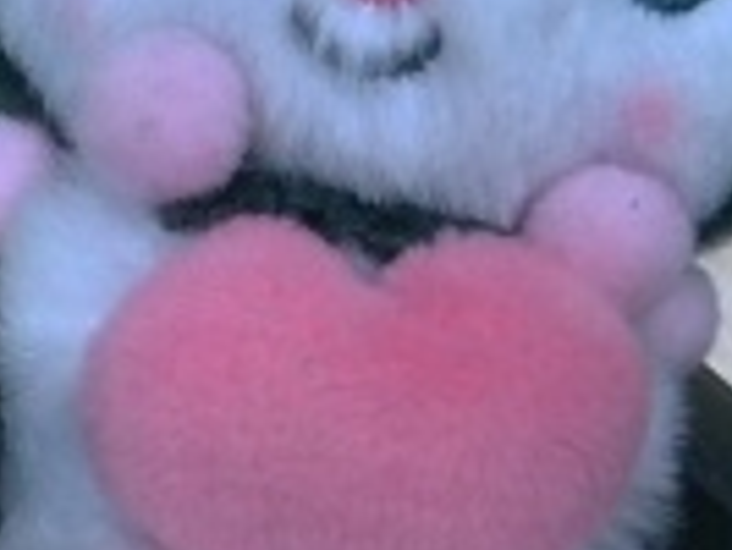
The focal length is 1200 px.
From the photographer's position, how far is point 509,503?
0.237 feet

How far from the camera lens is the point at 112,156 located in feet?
0.25

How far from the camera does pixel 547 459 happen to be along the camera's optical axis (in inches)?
2.88

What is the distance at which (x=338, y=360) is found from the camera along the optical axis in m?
0.07

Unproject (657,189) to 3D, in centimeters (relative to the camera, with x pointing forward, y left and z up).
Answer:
(8.2, -1.8, 0.5)

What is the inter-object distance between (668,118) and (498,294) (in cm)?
1.6

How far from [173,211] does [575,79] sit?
0.089ft

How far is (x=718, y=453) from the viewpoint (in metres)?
0.09

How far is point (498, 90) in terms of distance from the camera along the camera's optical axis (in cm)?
7.8

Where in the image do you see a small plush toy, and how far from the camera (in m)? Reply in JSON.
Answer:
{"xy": [382, 305], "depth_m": 0.075}

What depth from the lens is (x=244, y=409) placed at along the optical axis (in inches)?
2.80

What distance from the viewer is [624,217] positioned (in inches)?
3.14

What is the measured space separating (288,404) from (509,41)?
27 millimetres

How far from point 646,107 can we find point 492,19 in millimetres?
12

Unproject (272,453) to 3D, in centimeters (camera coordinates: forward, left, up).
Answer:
(7.1, 0.6, -1.1)
